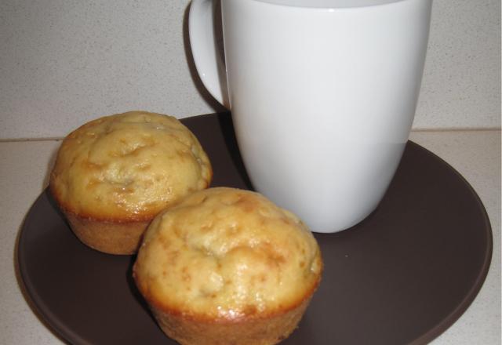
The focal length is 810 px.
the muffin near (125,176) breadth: 7 centimetres.
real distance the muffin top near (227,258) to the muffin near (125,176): 7 centimetres.
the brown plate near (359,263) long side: 21 centimetres.
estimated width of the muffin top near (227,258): 7 centimetres.
